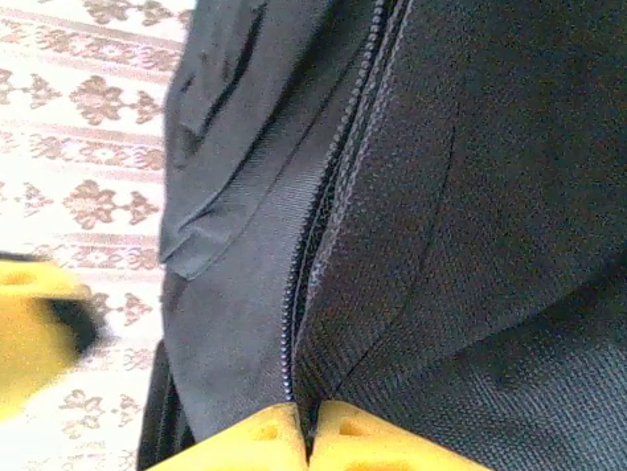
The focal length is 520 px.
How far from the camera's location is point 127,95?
0.707 m

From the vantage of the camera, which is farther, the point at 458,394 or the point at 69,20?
the point at 69,20

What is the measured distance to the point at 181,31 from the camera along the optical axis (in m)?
0.738

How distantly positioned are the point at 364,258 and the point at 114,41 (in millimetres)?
728

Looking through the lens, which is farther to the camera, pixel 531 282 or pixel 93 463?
pixel 93 463

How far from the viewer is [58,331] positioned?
0.476 ft

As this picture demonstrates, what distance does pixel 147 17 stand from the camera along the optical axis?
717 mm

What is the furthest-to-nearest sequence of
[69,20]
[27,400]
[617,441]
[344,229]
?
[69,20] > [27,400] > [617,441] > [344,229]

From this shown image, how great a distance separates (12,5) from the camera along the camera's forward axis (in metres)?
0.642

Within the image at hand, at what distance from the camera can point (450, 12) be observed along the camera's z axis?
0.256 ft

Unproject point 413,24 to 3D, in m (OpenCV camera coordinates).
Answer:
(0.015, -0.031, 0.077)

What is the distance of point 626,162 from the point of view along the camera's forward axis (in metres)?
0.103

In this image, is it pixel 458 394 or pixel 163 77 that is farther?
pixel 163 77

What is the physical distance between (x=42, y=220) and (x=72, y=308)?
1.948 feet

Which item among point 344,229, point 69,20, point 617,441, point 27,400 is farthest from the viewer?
point 69,20

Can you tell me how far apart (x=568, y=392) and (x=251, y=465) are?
0.066m

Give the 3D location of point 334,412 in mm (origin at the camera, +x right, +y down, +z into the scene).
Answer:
(3, 29, 85)

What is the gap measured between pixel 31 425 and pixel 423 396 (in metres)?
0.712

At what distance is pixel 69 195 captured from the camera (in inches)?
26.59

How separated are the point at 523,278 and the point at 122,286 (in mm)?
681

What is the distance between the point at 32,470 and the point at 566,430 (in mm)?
744

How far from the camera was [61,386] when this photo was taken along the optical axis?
2.208ft

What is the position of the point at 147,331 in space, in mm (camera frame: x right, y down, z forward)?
(-235, 135, 723)
